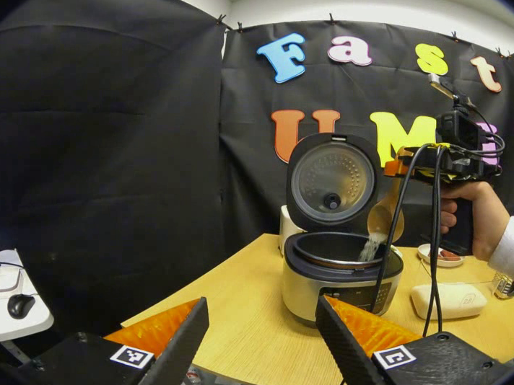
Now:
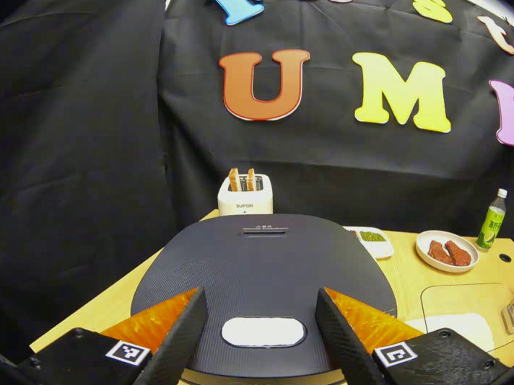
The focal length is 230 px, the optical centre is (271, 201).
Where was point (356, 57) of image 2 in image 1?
[372, 116]
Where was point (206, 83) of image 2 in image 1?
[260, 133]
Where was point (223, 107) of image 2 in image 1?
[274, 154]
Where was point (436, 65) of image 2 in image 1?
[431, 118]
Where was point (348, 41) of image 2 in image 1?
[366, 101]
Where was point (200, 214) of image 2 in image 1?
[248, 239]
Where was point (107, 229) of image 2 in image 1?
[168, 243]
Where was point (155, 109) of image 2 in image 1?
[216, 149]
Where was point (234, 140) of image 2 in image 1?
[283, 180]
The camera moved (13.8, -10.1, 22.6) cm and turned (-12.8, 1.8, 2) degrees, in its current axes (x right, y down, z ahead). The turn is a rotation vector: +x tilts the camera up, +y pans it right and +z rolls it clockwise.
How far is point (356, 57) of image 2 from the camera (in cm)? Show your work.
Same point in image 1: (372, 116)
Lens distortion: too large to triangulate
Depth by eye ~ 60.3 cm
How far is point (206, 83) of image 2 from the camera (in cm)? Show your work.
Same point in image 1: (260, 133)
Lens distortion: too large to triangulate
Depth by eye ~ 72.4 cm
